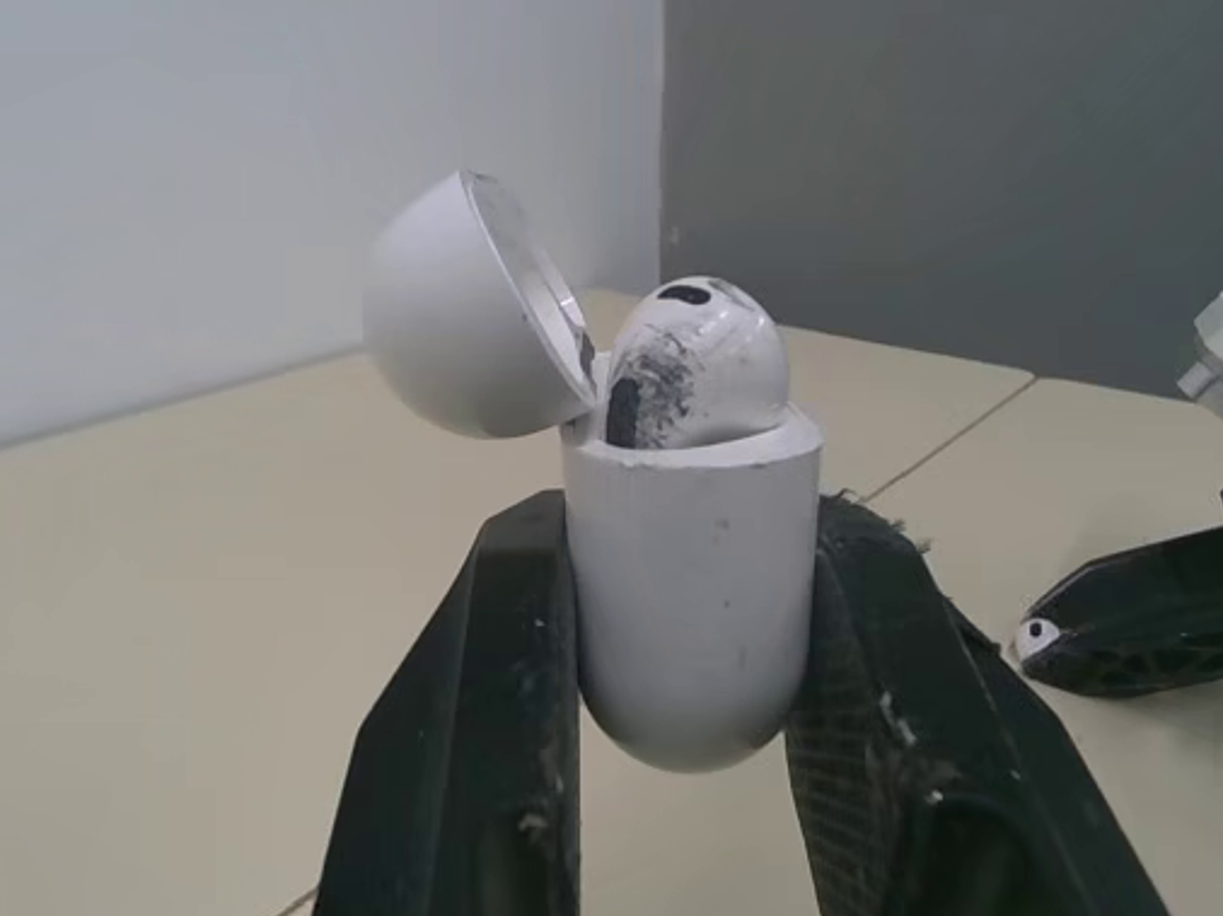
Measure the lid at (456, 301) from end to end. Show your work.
Actual span ≈ 1.9 cm
Edge pixels: (402, 213), (536, 431)
Apparent span = √((536 − 402)² + (431 − 213)²) = 256 px
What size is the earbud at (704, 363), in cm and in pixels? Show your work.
Actual span ≈ 1.4 cm
Edge pixels: (610, 363), (786, 363)
Apparent span = 786 − 610 = 176 px
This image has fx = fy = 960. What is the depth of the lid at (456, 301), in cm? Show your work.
Depth = focal length × actual span / apparent span = 960 × 1.9 / 256 = 7.1 cm
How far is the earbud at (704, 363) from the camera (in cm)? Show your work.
Depth = focal length × actual span / apparent span = 960 × 1.4 / 176 = 7.6 cm
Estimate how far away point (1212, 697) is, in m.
0.276
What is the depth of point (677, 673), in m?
0.072
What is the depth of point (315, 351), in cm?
64.5
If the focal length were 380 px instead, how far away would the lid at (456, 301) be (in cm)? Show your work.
Depth = focal length × actual span / apparent span = 380 × 1.9 / 256 = 2.8 cm
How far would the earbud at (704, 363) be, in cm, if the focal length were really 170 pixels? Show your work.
Depth = focal length × actual span / apparent span = 170 × 1.4 / 176 = 1.4 cm
